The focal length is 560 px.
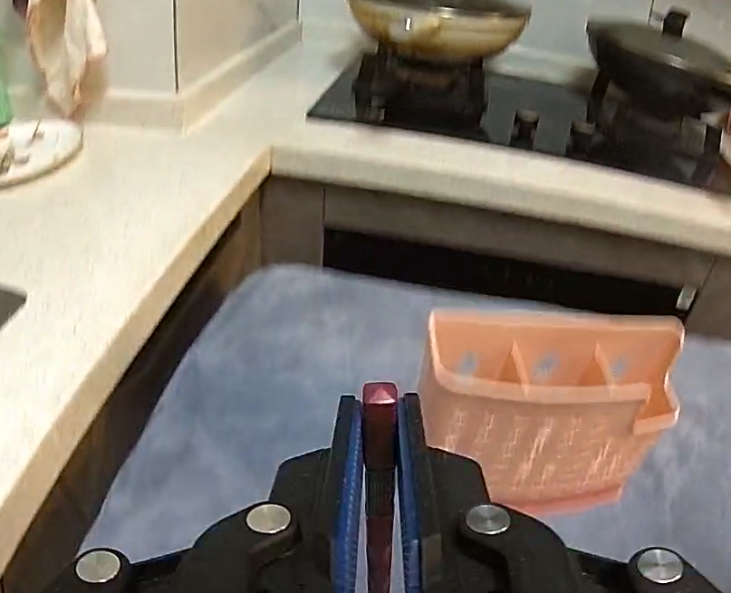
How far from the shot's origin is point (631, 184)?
0.745m

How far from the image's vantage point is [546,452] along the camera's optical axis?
1.136 ft

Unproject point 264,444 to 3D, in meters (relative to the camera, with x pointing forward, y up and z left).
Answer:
(0.431, -0.118, 0.080)

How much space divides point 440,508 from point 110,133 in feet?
2.637

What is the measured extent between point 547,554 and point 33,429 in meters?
0.386

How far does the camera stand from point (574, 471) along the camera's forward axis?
1.199 ft

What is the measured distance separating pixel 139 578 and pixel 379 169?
2.270ft

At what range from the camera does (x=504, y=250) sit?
2.560 feet

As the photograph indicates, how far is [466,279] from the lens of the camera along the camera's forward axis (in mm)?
828

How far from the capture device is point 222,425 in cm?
44.1

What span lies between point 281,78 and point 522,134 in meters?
0.451

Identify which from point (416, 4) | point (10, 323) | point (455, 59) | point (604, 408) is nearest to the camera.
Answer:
point (604, 408)

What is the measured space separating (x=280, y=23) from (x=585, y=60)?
68.4cm

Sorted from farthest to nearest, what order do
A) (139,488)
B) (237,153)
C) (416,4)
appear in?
1. (416,4)
2. (237,153)
3. (139,488)

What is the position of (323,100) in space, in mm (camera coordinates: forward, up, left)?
(858, 314, 68)

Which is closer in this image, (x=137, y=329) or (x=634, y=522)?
(x=634, y=522)

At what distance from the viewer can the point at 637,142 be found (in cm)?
85.8

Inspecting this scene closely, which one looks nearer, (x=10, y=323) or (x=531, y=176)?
(x=10, y=323)

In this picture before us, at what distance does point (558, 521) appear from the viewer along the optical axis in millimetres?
392

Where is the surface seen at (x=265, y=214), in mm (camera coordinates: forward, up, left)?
(818, 122, 149)

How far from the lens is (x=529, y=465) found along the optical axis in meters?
0.356

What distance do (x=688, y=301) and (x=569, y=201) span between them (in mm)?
286

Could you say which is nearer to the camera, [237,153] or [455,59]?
[237,153]
